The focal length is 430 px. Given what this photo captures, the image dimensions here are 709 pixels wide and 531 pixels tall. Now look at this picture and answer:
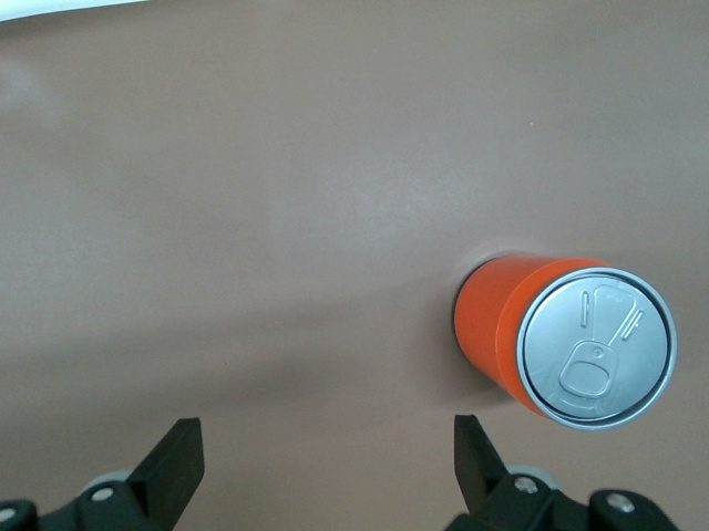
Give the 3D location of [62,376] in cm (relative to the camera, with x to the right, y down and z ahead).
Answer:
(-42.1, 15.7, 60.7)

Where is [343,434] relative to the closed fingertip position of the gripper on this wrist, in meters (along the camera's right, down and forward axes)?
(-0.009, 0.186, 0.465)

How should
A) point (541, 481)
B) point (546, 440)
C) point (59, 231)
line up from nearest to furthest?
1. point (541, 481)
2. point (59, 231)
3. point (546, 440)

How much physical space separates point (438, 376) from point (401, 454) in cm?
12.8

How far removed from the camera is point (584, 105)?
61.8cm

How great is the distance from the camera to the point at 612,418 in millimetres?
430

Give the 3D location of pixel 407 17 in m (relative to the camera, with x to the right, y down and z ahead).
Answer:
(0.071, -0.354, 0.602)

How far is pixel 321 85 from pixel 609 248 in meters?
0.483

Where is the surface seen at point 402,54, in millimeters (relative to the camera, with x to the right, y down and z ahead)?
(64, -302, 604)

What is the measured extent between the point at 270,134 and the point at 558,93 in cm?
41.9

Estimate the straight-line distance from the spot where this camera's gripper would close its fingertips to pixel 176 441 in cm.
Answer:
5.6

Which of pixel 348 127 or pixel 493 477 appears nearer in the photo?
pixel 493 477

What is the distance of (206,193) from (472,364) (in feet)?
1.498

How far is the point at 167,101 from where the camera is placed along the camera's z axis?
59.4 centimetres

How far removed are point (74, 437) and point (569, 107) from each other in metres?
0.861

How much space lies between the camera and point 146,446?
0.617 metres

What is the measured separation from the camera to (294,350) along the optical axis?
2.033 feet

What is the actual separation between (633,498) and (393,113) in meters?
0.576

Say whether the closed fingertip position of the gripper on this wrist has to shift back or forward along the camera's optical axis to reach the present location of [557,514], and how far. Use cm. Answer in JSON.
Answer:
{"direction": "back", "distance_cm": 6.1}

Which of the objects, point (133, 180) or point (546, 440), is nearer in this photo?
point (133, 180)

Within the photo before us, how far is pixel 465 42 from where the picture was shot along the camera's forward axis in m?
0.607

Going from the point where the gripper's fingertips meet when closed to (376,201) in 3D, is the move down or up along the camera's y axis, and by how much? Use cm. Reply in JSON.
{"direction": "up", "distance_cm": 15.3}

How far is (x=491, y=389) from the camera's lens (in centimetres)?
63.5

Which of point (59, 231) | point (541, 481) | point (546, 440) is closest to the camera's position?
point (541, 481)

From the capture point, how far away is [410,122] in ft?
1.999

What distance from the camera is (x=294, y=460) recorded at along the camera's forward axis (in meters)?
0.628
